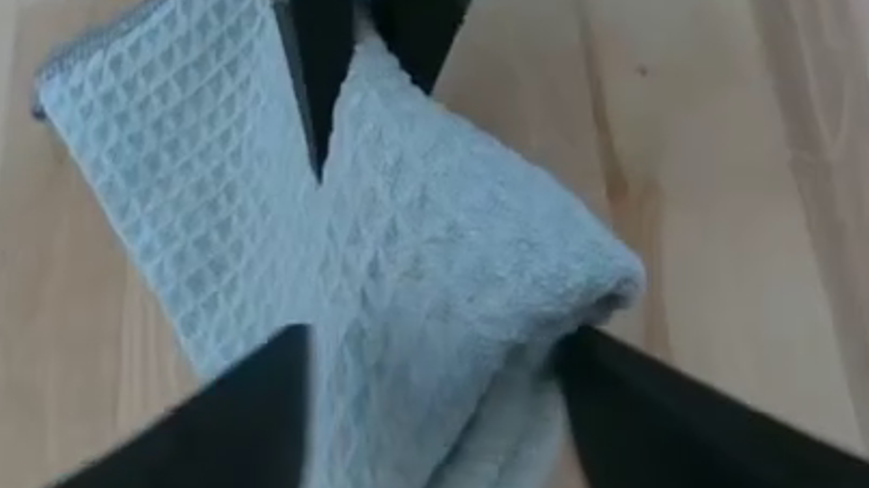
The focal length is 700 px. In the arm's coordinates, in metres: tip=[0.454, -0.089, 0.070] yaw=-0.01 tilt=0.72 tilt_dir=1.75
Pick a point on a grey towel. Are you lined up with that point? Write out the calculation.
Grey towel: pixel (371, 253)
Spot straight below the gripper: (441, 360)
Gap right in the picture ≈ -0.011 m
Gap up in the picture ≈ 0.019 m
Picture right, in the arm's axes = (cos(yaw), sin(yaw)) = (cos(-0.01), sin(-0.01)) = (1.000, -0.010)
Picture up, in the arm's axes = (-sin(yaw), cos(yaw)) = (0.010, 1.000)
Move = gap right × picture right + gap up × picture up = -0.011 × (1.000, -0.010) + 0.019 × (0.010, 1.000) = (-0.011, 0.019) m
New position = tip + move = (0.454, -0.089) + (-0.011, 0.019) = (0.443, -0.070) m
Distance to move = √((-0.011)² + 0.019²) = 0.022 m
Lined up (within 0.02 m)? 0.022 ≥ 0.02, so no
